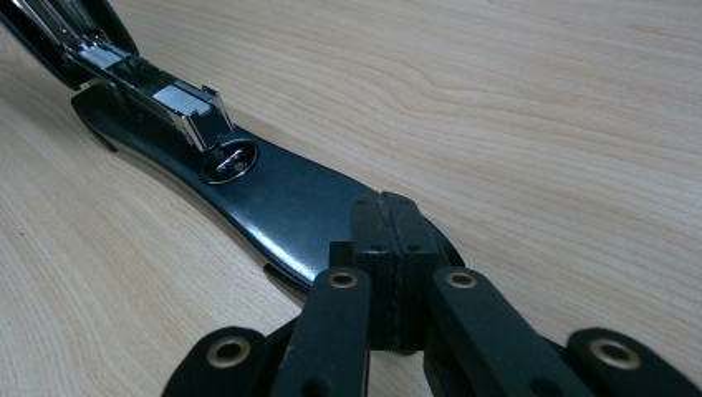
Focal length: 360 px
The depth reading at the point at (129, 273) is 15.0 cm.
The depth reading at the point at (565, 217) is 14.0 cm.
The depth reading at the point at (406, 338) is 7.8 cm.
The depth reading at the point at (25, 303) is 14.7 cm.
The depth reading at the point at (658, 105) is 17.2 cm.
